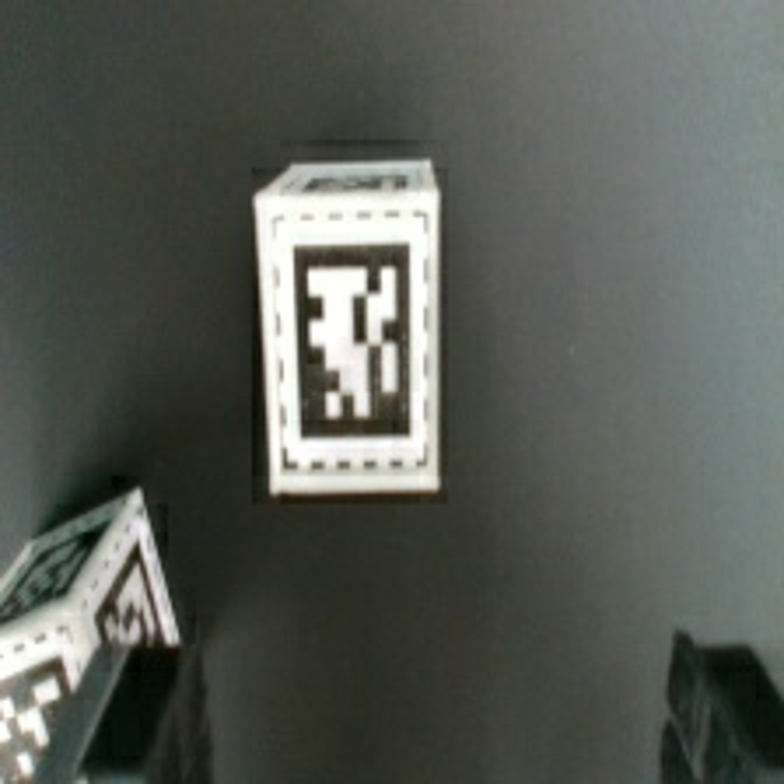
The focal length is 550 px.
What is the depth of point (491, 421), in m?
0.129
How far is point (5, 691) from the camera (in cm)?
10.8
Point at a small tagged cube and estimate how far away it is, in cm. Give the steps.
Position in the image: (348, 271)
Edges: (264, 327), (439, 327)
Size in pixels = 439 - 264 = 175 px
Actual size ≈ 3.0 cm
Distance = focal length · actual size / size in pixels = 550 · 3.0 / 175 = 9.4 cm
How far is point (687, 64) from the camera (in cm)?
11.5
